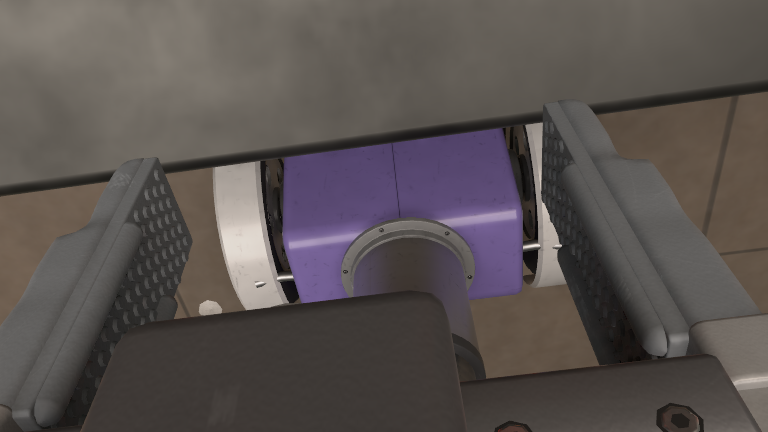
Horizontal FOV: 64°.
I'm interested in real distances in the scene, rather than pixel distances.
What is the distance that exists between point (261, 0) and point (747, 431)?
241 mm

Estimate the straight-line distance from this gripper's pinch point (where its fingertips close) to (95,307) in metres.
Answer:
0.07

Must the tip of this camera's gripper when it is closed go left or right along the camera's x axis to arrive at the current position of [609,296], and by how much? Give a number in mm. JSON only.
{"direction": "right", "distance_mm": 49}

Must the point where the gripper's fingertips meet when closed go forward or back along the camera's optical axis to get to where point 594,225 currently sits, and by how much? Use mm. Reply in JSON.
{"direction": "back", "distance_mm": 48}

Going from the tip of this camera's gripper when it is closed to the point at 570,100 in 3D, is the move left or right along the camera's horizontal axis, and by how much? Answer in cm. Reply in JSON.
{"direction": "right", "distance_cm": 5.1}

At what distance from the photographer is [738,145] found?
1.22m

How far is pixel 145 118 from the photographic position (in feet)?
0.94

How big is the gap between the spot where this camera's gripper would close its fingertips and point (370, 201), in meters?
0.72

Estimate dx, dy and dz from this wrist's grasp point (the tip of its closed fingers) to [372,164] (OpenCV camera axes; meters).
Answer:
(-0.010, -0.067, 0.760)

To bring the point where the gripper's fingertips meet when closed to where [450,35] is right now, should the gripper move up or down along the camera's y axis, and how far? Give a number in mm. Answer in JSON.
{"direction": "up", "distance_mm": 69}

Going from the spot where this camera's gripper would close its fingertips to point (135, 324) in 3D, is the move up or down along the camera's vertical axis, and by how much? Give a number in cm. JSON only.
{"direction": "down", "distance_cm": 3.3}

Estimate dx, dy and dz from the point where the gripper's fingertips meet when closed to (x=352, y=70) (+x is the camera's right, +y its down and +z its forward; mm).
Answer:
(-7, -56, 119)

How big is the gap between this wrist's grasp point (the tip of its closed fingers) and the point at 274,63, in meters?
0.14

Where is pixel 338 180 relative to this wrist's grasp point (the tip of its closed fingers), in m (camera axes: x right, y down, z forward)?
(-0.061, -0.043, 0.751)

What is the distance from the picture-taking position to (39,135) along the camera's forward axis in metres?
0.29

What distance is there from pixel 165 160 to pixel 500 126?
16.6 centimetres

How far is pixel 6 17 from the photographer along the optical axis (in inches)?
10.15

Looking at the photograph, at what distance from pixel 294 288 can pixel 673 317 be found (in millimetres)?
987

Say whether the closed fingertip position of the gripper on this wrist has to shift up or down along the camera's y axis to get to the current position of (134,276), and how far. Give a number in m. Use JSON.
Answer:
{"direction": "down", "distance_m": 0.023}

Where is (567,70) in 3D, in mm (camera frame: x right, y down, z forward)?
(84, -67, 280)
